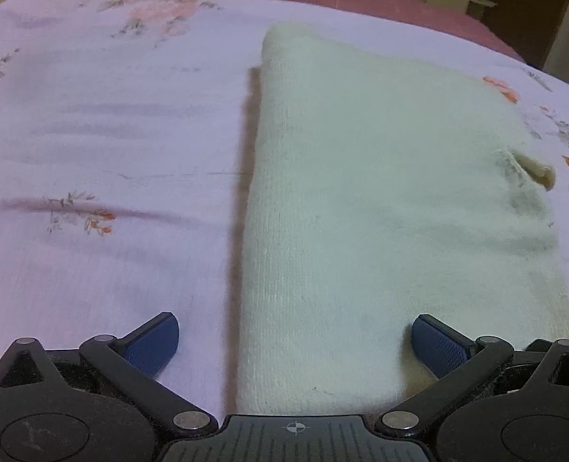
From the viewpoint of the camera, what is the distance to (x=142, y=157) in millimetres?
202

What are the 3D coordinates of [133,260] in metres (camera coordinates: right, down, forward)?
(-0.071, 0.014, 0.158)

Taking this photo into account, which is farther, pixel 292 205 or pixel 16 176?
pixel 16 176

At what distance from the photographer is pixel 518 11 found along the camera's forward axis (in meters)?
2.186

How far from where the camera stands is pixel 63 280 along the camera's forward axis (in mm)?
146

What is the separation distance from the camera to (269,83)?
20.2cm

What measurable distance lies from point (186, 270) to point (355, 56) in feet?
0.617

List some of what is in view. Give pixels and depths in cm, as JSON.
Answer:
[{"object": "cream knitted garment", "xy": [382, 198], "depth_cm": 16.4}, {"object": "floral bedsheet", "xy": [82, 151], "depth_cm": 20.1}]

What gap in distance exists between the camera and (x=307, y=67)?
208mm

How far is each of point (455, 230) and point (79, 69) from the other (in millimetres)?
328

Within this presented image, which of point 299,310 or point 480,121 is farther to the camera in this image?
point 480,121

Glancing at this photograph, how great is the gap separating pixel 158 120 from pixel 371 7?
60.93 inches

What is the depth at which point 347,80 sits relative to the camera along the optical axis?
209 mm

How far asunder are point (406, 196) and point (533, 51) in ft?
11.922

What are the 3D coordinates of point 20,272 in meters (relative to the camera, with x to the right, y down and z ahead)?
(-0.134, 0.020, 0.144)

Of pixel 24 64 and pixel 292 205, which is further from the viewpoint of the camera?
pixel 24 64

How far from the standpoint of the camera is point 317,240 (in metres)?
0.142

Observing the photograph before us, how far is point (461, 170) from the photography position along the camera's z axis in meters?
0.183
